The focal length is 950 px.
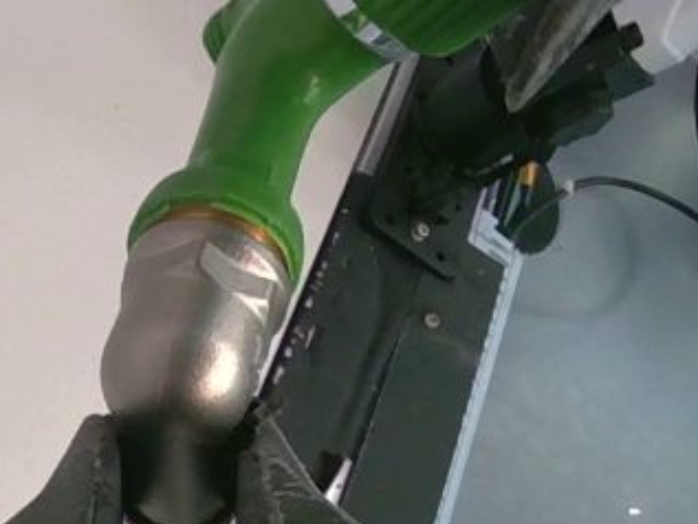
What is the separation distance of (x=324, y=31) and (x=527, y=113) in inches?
15.80

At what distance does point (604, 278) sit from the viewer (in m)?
0.682

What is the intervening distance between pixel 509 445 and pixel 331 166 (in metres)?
0.196

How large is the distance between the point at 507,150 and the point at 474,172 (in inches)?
1.24

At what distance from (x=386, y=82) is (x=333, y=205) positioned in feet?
0.348

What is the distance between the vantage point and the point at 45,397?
419 mm

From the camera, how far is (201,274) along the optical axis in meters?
0.135

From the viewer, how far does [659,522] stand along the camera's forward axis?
24.77 inches

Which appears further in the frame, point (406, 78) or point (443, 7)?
point (406, 78)

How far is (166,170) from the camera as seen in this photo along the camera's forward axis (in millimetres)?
501

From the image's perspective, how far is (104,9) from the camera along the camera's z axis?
0.512 metres

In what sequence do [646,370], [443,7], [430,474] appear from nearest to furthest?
[443,7], [430,474], [646,370]

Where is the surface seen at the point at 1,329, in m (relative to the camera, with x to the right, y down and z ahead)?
(-0.161, 0.031, 0.417)

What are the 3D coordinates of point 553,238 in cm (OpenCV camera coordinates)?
(13.3, -1.4, 66.5)

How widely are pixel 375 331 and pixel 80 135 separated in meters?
0.196

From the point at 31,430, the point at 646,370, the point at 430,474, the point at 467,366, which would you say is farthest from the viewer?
the point at 646,370

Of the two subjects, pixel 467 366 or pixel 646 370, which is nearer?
pixel 467 366

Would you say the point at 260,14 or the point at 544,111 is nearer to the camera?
the point at 260,14

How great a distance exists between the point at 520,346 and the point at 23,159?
0.326 metres

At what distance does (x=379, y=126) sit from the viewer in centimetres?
60.2

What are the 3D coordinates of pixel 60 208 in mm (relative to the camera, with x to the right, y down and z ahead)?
(-143, -27, 456)

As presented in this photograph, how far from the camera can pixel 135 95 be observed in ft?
1.657

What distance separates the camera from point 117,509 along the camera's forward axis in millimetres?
103
